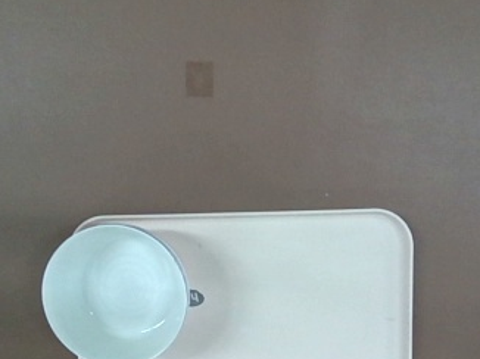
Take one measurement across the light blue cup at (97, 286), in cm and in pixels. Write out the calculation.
True span ≈ 11.9 cm
Endpoints: (48, 262), (180, 328)
Span in the image = √((180 - 48)² + (328 - 262)²) = 148 px
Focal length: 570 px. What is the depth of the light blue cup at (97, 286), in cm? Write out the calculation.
Distance from the camera = focal length × true span / span in the image = 570 × 11.9 / 148 = 45.8 cm
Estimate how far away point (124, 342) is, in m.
0.501
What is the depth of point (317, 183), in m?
0.505
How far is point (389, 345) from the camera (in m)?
0.524
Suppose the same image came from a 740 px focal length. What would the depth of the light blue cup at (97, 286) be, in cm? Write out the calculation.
Distance from the camera = focal length × true span / span in the image = 740 × 11.9 / 148 = 59.5 cm
